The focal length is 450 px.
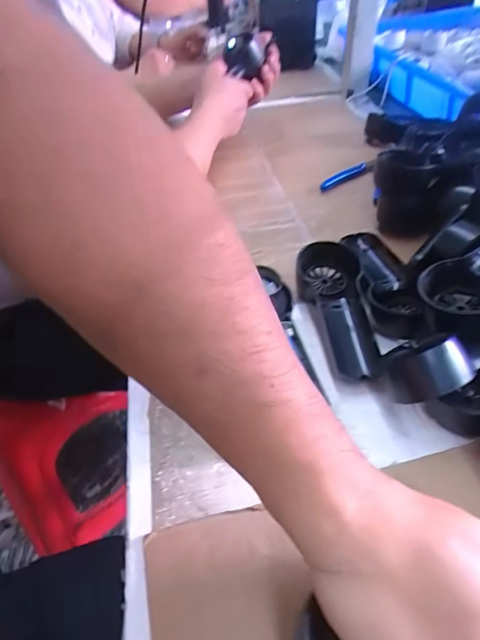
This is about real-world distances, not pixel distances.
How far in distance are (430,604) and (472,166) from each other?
1.370ft

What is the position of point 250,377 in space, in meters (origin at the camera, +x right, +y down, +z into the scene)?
(0.004, 0.022, 0.175)

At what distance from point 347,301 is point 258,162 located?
0.326 m

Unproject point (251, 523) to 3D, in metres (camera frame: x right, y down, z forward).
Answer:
(0.007, 0.129, 0.287)

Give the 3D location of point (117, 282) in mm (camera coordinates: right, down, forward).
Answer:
(-44, -13, 163)

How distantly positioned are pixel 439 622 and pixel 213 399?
112 mm

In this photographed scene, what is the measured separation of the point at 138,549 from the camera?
0.922 ft

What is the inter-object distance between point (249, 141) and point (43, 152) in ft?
1.733

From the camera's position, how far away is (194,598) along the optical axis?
0.857ft

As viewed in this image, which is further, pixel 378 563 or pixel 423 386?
pixel 423 386

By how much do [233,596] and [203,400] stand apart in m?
0.152

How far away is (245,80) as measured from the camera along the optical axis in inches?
26.92

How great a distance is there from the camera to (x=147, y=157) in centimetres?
25.0

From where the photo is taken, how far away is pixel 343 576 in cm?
17.4

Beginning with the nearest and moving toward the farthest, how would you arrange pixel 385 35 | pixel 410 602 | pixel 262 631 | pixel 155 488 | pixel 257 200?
1. pixel 410 602
2. pixel 262 631
3. pixel 155 488
4. pixel 257 200
5. pixel 385 35

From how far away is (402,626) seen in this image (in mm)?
163

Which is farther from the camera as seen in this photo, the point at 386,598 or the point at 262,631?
the point at 262,631

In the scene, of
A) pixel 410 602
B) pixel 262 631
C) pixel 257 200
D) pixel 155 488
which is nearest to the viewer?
pixel 410 602

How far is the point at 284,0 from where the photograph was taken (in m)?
0.865

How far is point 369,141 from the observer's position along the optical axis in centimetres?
67.6

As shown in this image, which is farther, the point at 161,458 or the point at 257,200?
the point at 257,200

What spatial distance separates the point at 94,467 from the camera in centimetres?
112.0

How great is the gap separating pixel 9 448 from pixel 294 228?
0.620 meters
